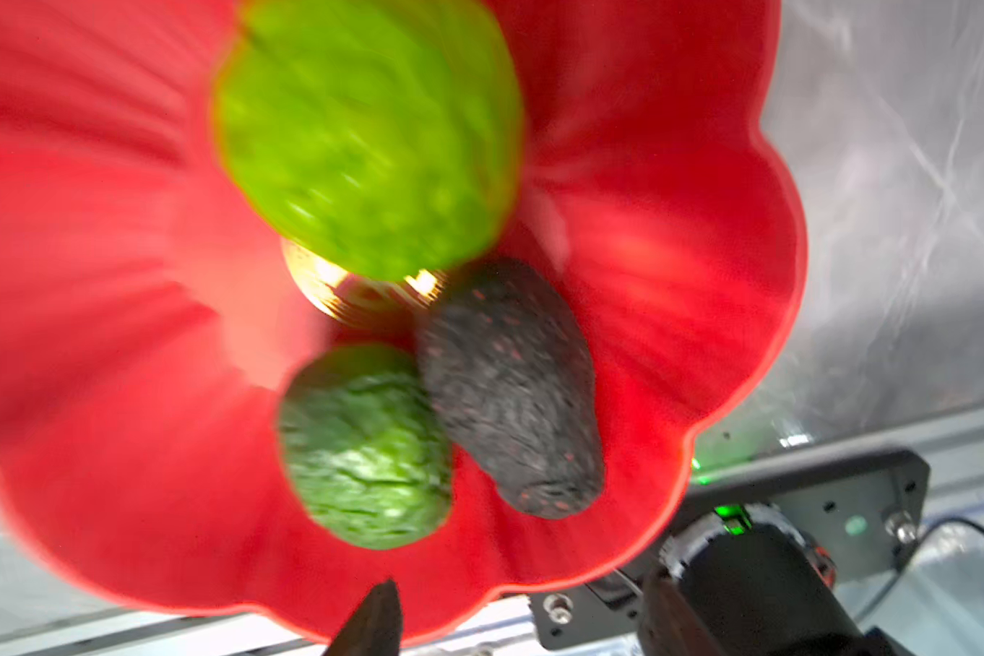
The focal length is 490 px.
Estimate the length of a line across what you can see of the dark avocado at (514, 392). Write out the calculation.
True size ≈ 5.0 cm
Edges: (440, 421), (592, 363)
Size in the image = √((592 - 440)² + (421 - 363)²) = 163 px
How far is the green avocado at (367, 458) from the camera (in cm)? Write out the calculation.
True size ≈ 6.3 cm
Edges: (323, 355), (405, 544)
Size in the image = √((405 - 323)² + (544 - 355)²) = 206 px
Distance from the camera = focal length · true size / size in the image = 490 · 6.3 / 206 = 15.0 cm
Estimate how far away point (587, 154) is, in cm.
15.7
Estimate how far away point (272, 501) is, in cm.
18.6
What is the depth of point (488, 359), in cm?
13.6
